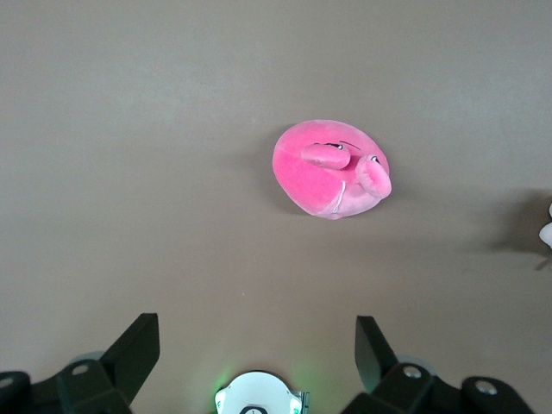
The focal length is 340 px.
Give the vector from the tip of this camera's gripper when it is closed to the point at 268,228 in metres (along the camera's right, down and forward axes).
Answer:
(-0.008, -0.029, 0.470)

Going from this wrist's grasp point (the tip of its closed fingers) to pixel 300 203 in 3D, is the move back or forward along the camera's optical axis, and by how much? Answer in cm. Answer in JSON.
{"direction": "forward", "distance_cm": 36.8}

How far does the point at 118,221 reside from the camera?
0.653 meters

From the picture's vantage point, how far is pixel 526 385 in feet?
2.150

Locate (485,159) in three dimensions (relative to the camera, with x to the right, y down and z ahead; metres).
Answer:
(0.363, -0.089, 0.582)

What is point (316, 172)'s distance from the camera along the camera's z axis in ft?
1.546

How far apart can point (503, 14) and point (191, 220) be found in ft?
2.091

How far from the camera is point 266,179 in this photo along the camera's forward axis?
2.025 feet

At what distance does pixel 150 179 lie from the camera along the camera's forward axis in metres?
0.633

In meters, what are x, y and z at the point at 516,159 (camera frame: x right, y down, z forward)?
(0.415, -0.088, 0.578)

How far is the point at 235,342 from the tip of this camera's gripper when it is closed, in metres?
0.567

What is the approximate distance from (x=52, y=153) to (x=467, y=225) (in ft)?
2.599

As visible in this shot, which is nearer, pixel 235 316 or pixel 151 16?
pixel 151 16

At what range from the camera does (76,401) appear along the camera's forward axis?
0.092 m

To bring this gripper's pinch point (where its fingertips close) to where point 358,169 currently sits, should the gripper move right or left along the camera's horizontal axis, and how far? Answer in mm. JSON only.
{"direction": "right", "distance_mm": 115}

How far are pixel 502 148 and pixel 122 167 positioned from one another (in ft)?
2.257

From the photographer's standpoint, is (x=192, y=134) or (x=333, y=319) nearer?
(x=192, y=134)

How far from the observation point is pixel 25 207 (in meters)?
0.663

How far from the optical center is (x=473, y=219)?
0.602m

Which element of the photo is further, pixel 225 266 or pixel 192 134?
pixel 225 266

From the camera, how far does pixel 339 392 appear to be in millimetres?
690

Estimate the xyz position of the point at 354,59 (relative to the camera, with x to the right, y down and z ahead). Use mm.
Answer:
(129, -257, 567)

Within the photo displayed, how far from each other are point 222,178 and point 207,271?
0.188 meters

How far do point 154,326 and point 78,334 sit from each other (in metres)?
0.705

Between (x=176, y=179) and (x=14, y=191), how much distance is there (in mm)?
335
